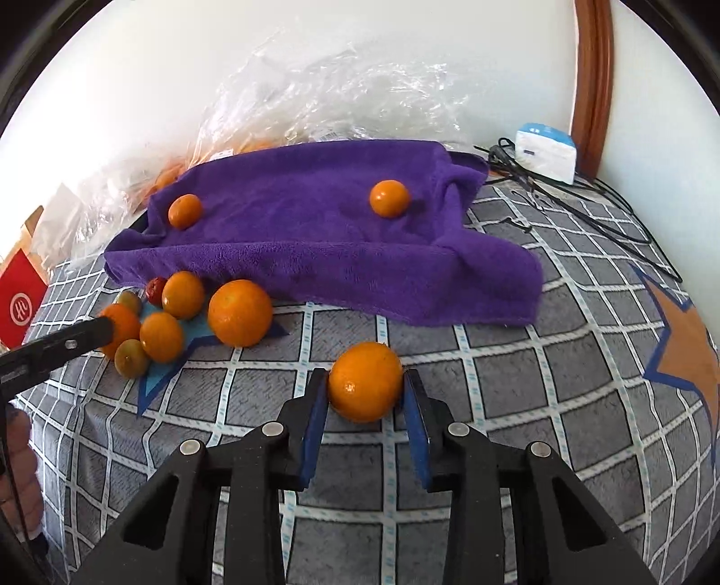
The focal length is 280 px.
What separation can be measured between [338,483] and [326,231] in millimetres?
171

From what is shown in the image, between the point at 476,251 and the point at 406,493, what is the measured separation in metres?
0.121

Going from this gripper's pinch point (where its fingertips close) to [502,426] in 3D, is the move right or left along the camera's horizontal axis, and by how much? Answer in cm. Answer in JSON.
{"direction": "right", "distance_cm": 6.2}

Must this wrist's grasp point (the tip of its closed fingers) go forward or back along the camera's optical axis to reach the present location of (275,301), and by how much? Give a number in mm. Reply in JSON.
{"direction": "forward", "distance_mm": 43}

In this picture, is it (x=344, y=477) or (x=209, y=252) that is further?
(x=209, y=252)

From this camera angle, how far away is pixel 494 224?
0.204 m

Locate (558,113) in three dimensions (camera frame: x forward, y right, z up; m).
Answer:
(0.331, 0.365, 0.365)

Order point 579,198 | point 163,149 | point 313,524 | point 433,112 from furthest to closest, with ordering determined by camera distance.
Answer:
point 163,149 > point 433,112 > point 579,198 > point 313,524

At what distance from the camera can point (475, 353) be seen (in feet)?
0.442

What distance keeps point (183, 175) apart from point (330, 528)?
1.351 feet

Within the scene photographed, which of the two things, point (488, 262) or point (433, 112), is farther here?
point (433, 112)

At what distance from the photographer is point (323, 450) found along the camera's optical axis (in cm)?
11.1

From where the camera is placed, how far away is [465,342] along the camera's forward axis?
14.0 cm

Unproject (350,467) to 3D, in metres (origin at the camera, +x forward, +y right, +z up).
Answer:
(0.105, -0.006, -0.069)

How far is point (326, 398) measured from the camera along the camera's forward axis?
0.104 m

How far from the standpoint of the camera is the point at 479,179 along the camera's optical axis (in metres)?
0.182

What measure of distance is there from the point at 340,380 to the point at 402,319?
6.1 centimetres

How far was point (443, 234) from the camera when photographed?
0.152 meters

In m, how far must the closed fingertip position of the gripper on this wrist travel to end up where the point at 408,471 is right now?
0.047

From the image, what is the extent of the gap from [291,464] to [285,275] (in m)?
0.114

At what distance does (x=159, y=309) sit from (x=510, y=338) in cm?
24.7

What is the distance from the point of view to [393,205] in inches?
7.95

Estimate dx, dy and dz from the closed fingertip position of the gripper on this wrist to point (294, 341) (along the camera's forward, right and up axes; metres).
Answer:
(0.022, -0.041, 0.017)

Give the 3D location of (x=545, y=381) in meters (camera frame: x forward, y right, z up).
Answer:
(0.117, 0.092, -0.039)

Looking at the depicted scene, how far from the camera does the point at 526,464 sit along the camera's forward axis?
0.198 feet

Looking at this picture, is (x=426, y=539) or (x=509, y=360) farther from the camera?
(x=509, y=360)

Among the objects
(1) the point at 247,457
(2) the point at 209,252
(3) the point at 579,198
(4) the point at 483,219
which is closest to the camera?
(1) the point at 247,457
